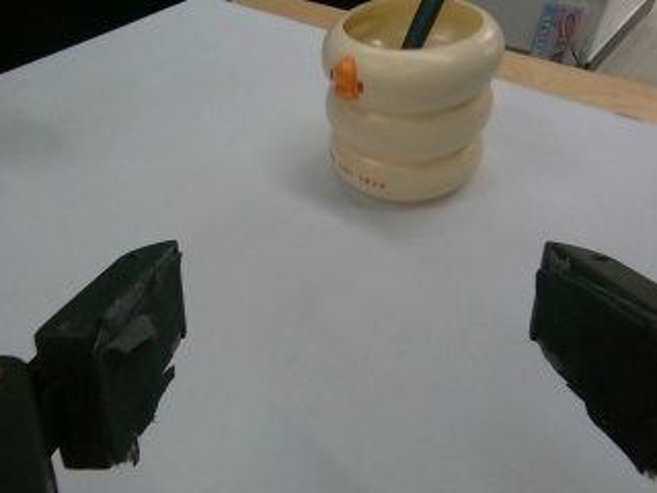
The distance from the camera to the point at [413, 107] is 9.4 inches.
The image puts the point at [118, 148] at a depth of 14.4 inches.
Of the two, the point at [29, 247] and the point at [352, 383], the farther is the point at [29, 247].
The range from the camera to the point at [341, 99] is 10.0 inches.
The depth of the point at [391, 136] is 10.0 inches.
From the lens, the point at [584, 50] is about 59.0 inches away.
